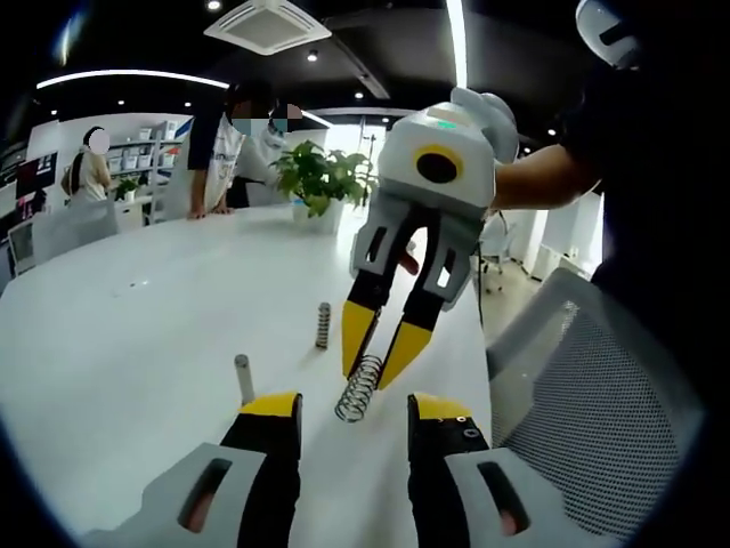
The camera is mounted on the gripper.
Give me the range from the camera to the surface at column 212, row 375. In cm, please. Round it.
In camera coordinates, the surface at column 212, row 375 has a depth of 20 cm.

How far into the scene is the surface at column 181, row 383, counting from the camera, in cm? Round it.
From the viewpoint of this photo, the surface at column 181, row 383 is 18 cm away.

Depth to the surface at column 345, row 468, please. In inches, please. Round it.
Along the camera's viewing axis, the surface at column 345, row 468 is 6 in out.

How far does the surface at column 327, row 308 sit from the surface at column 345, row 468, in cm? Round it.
distance from the surface at column 345, row 468 to the surface at column 327, row 308 is roughly 16 cm

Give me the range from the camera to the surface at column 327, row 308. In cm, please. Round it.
The estimated depth of the surface at column 327, row 308 from the camera is 26 cm.

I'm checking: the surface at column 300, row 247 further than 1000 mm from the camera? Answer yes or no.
No

